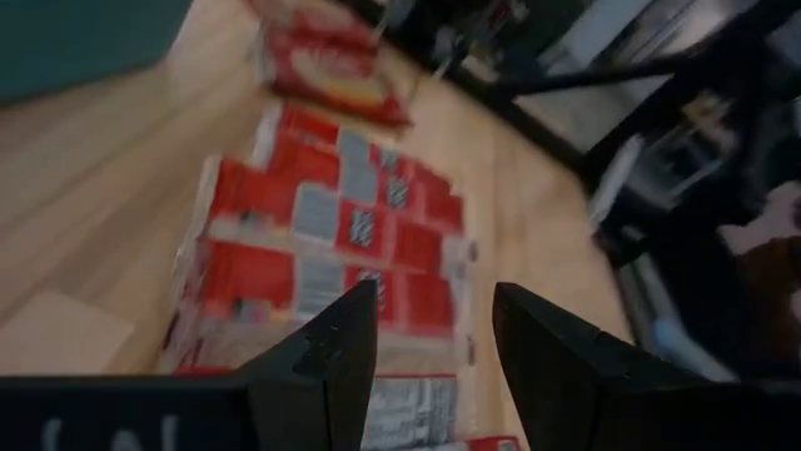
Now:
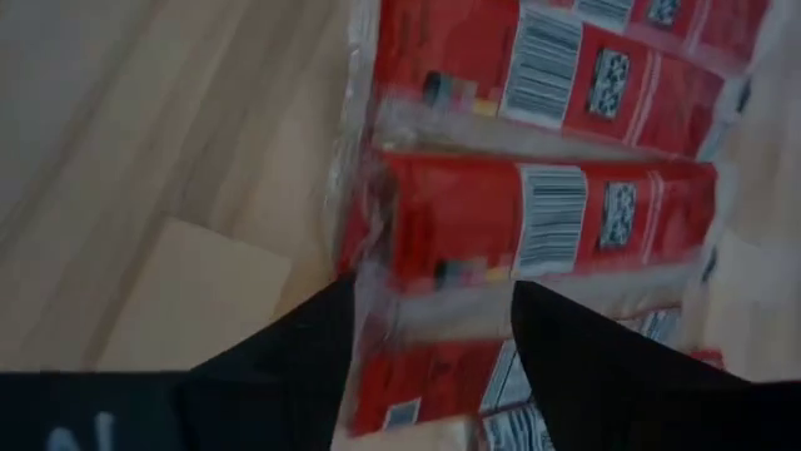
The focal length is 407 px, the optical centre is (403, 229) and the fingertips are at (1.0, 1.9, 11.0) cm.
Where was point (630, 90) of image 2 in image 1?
[377, 233]
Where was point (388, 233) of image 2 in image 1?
[203, 283]
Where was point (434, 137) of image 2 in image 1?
[247, 241]
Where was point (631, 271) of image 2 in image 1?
[398, 335]
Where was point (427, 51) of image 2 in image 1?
[243, 197]
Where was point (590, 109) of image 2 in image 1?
[350, 240]
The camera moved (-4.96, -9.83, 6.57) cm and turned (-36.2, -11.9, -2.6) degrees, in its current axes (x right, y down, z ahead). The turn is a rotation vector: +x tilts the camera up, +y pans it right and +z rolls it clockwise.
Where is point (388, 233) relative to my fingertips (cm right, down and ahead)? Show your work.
Match in image 1: (203, 283)
Lens distortion: small
Corrected for the turn = (203, 283) rotated by (36.2, 11.9, 2.6) degrees = (287, 4)
Parallax in y = 4 − 233 = -229 px
Pixels from centre = 4 − 229 = -225 px
Depth = (focal length × move down − pixels from centre × move ahead) ÷ parallax = (407 × (-9.83) − (-225) × 6.57) ÷ (-229) = (-4000.81 − (-1478.25)) ÷ (-229) = -2522.56 ÷ (-229) = 11.0 cm
Right of the camera = (x − centre x) × depth ÷ focal length = (388 − 403) × 11.0 ÷ 407 = -0.4 cm
Down from the camera = (y − centre y) × depth ÷ focal length = (233 − 229) × 11.0 ÷ 407 = 0.1 cm
From the fingertips = (right, down, depth) − fingertips = (-0.4, 0.1, 11.0) − (1.0, 1.9, 11.0) = (-1.4, -1.8, 0.0) cm
Would the fingertips close on that exact spot? maybe
